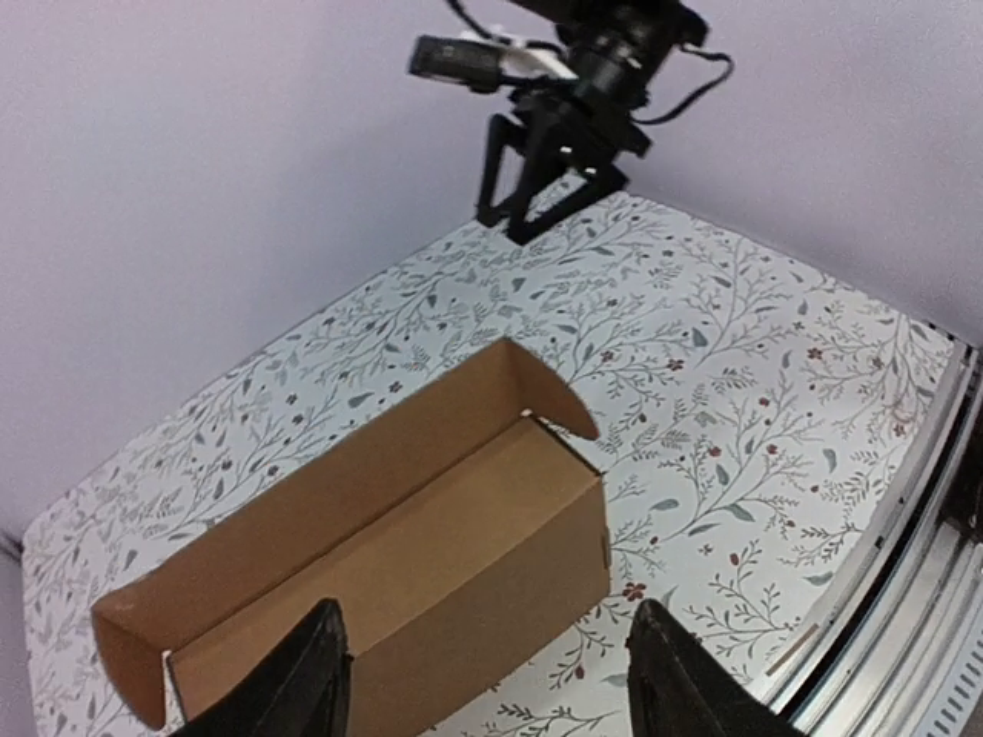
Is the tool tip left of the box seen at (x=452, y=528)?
No.
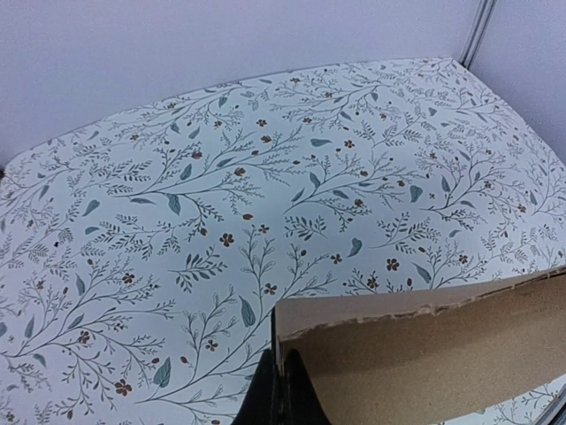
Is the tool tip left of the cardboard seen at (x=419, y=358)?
Yes.
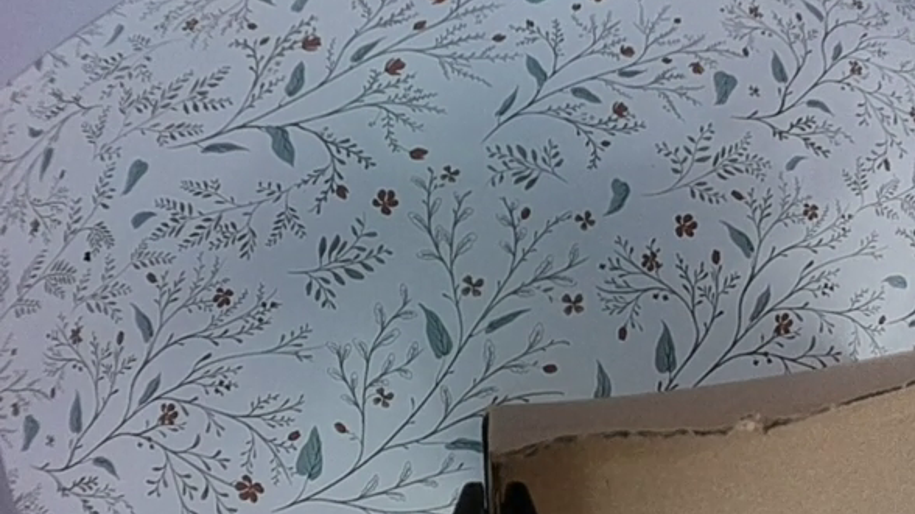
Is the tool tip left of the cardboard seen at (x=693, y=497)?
Yes.
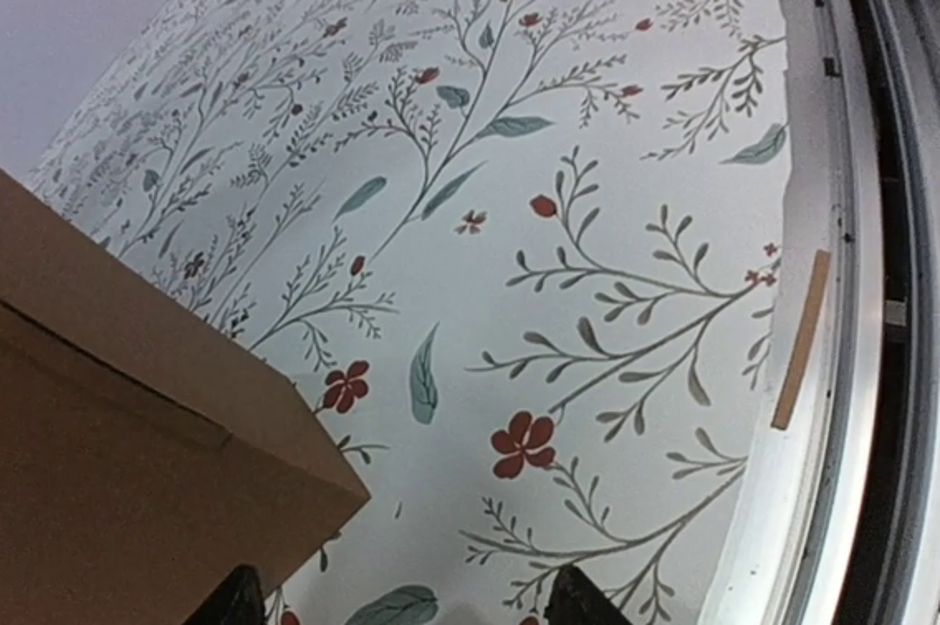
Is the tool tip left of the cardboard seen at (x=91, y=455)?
No.
